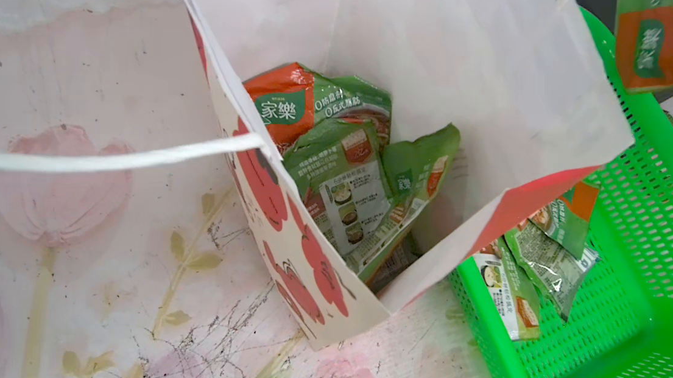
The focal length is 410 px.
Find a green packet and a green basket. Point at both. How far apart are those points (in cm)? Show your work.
Green packet: at (547, 260), depth ≈ 37.4 cm
Green basket: at (669, 346), depth ≈ 40.1 cm
Offset in the image plane ≈ 15.6 cm
Depth offset = 40.1 - 37.4 = 2.7 cm
Straight-line distance = √(offset in the image plane² + depth offset²) = √(15.6² + 2.7²) = 15.8 cm
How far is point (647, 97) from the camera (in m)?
0.402
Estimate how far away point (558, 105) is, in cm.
18.3
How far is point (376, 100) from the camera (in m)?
0.334
